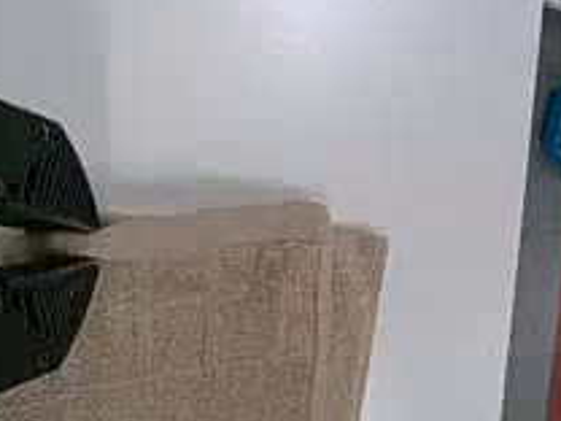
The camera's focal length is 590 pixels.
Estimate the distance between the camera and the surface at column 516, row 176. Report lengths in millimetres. Around 360 mm.
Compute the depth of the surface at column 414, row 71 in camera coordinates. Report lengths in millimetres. Around 303 mm.
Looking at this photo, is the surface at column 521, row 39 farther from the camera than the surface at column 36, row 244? Yep.
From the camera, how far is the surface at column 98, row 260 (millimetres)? Around 216 mm.
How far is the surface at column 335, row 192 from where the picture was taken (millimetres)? Around 282 mm.
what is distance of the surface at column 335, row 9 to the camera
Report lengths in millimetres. Around 272 mm.
